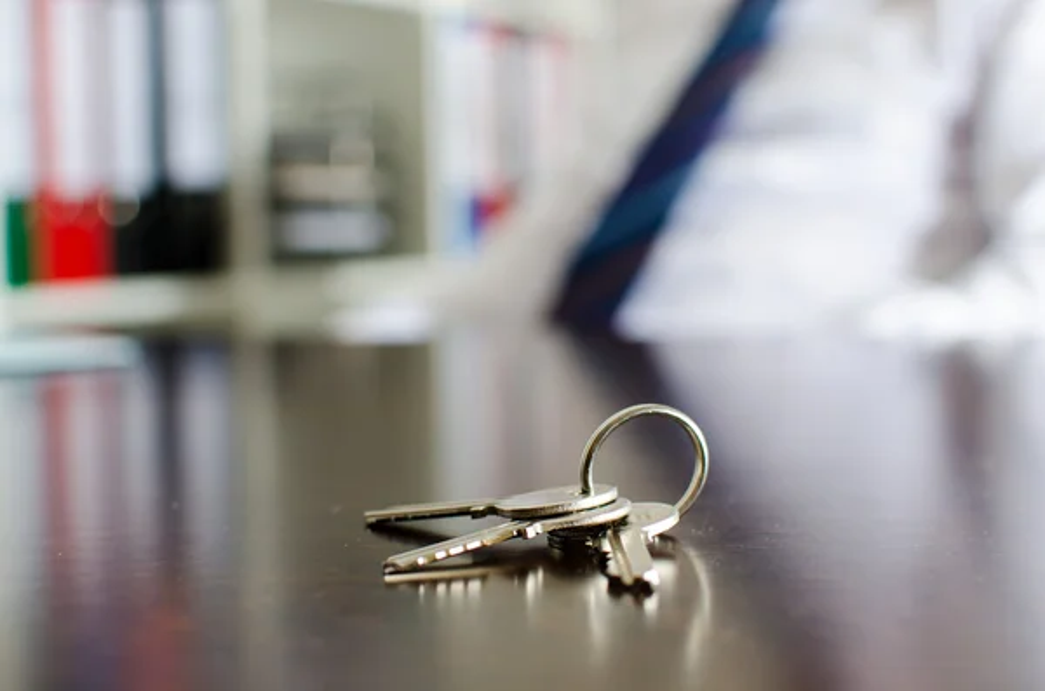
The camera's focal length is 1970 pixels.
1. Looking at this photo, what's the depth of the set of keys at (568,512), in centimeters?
about 37.9 cm
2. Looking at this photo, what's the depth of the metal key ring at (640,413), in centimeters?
about 40.8 cm
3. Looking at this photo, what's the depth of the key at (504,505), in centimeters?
about 38.8 cm
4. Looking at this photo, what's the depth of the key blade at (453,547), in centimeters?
about 36.8 cm
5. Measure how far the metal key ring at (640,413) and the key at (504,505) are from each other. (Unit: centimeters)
about 3.9 cm
